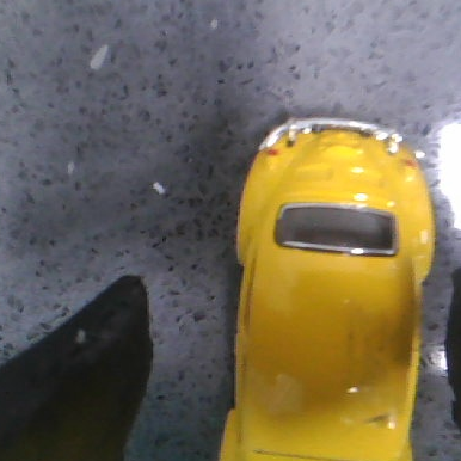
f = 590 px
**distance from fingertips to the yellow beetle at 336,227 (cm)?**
2.5 cm

